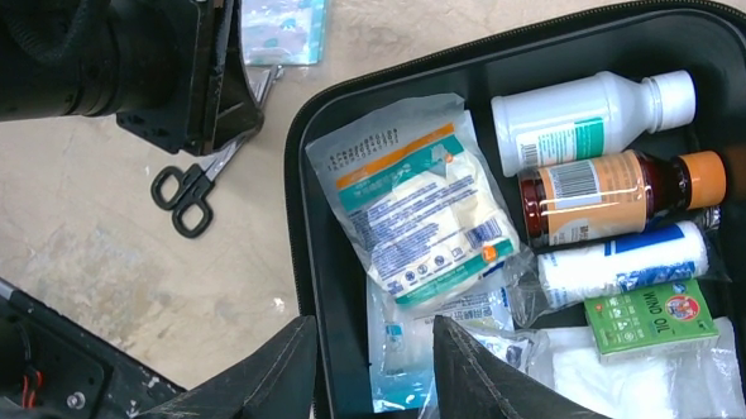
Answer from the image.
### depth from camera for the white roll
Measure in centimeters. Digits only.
25.7

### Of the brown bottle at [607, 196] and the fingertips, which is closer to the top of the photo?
The brown bottle at [607, 196].

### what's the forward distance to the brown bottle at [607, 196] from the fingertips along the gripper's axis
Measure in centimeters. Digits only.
10.7

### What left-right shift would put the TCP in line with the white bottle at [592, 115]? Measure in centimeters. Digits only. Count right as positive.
+11.2

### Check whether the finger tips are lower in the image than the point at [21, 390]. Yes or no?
No.

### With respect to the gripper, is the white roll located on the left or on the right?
right

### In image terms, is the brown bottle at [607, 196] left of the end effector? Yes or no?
No.

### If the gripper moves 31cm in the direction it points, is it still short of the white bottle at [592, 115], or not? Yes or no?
No.

